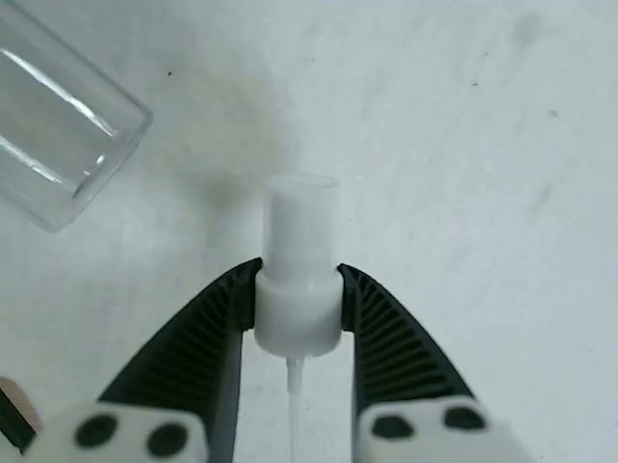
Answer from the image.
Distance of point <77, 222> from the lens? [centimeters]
14.7 centimeters

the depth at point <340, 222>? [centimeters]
15.4 centimeters

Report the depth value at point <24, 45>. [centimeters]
12.5 centimeters

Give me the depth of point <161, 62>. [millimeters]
129 millimeters

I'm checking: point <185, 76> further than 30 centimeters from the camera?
No

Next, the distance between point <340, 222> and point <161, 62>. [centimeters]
7.6 centimeters

